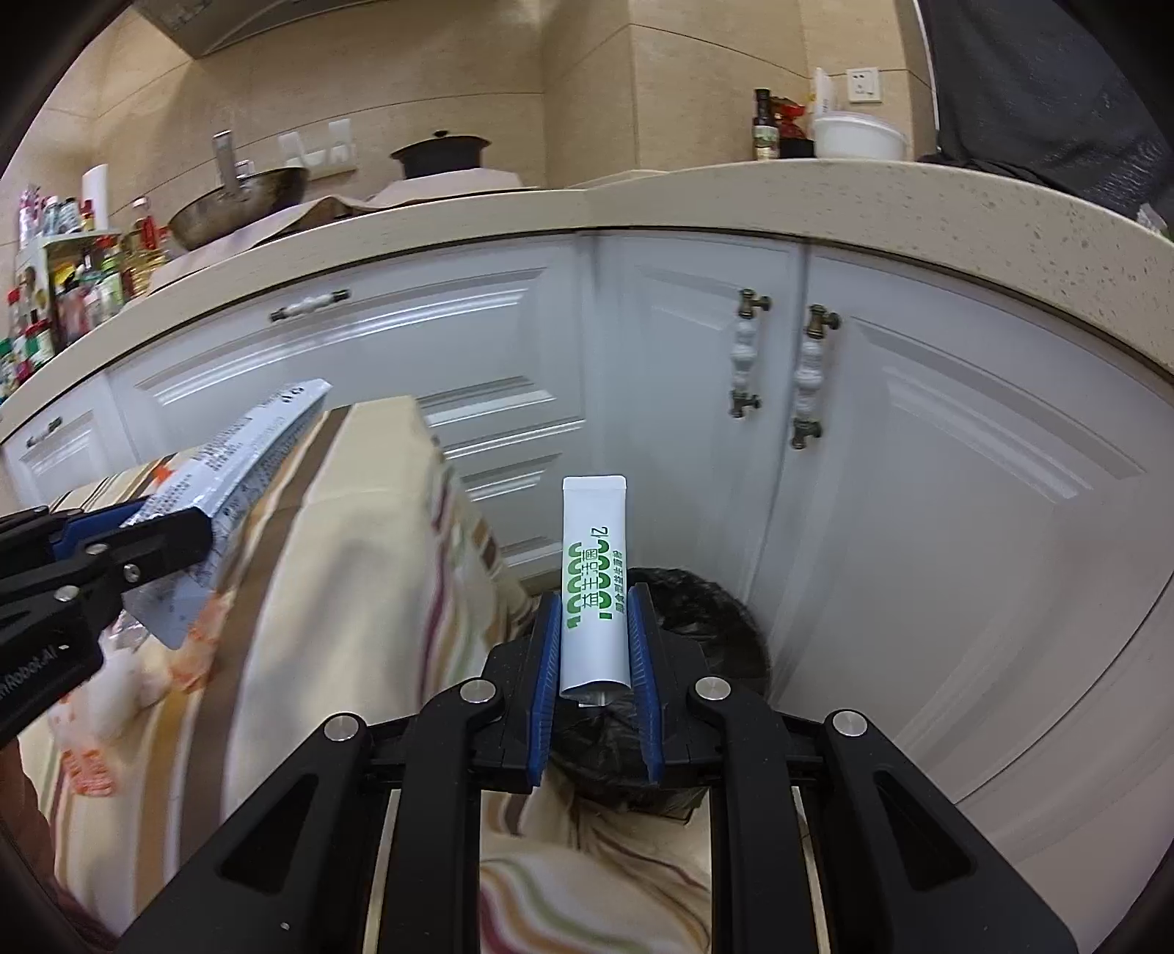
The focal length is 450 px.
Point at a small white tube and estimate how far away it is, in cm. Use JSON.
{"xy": [593, 660], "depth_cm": 10.7}
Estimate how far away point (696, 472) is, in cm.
54.1
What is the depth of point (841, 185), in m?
0.206
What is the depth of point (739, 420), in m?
0.430
